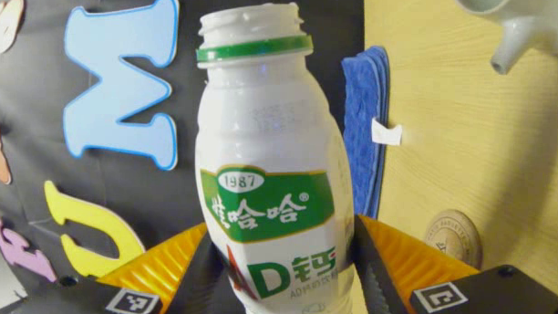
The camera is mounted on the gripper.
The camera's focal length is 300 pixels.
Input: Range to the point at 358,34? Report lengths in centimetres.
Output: About 47 centimetres.
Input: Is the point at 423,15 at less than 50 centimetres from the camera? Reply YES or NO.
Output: YES.
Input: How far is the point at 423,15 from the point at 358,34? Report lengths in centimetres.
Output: 23 centimetres
